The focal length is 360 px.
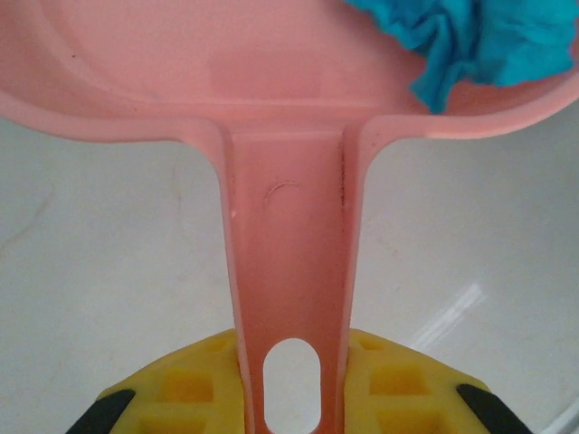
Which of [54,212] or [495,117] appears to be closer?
[495,117]

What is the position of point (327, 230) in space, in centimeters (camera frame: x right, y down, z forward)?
(0.7, 0.3, 7.0)

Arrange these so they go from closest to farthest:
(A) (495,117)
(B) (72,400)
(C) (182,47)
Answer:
(A) (495,117), (C) (182,47), (B) (72,400)

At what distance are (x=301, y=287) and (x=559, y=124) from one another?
1.165 ft

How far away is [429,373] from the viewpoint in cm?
6.7

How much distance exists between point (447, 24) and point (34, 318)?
1.154 feet

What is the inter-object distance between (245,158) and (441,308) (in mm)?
287

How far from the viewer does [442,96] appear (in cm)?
9.4

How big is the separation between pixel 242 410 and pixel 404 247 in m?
0.267

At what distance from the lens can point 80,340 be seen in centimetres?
29.3

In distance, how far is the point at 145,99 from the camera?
0.092 metres

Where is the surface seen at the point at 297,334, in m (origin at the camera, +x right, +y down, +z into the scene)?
(0.002, 0.025, 0.075)

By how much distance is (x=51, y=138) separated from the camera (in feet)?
1.004

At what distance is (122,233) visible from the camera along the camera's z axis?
301 mm

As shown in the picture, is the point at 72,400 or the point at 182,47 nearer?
the point at 182,47

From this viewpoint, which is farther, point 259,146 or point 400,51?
point 400,51

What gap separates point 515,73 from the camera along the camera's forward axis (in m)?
0.082

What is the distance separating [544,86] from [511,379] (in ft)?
1.026

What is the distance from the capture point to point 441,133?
0.062 meters

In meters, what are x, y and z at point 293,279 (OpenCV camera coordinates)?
(0.001, 0.013, 0.072)

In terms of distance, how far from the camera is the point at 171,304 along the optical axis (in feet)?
0.975

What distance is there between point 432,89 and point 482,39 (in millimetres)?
16

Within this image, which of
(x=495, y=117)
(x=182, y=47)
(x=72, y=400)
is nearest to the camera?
(x=495, y=117)
